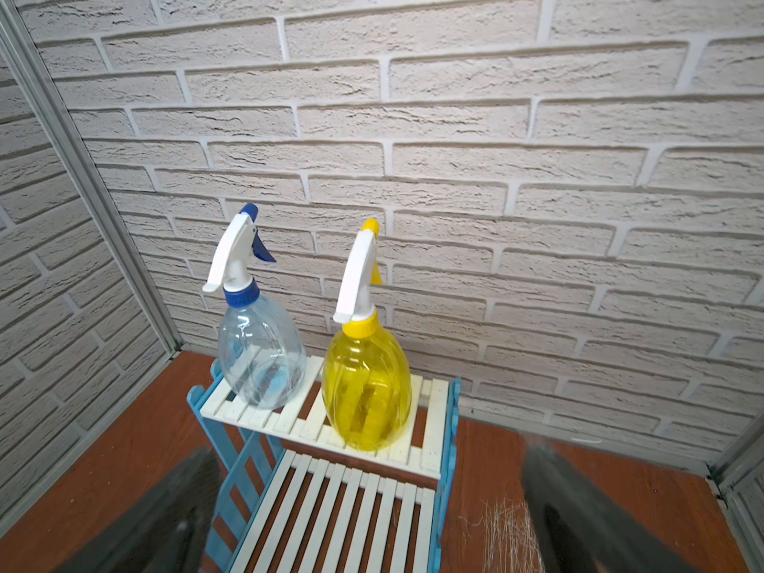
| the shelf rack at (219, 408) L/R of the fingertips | left |
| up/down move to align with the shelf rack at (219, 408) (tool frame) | down: 21 cm |
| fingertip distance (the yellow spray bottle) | 20 cm |
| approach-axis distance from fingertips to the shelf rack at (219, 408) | 21 cm |
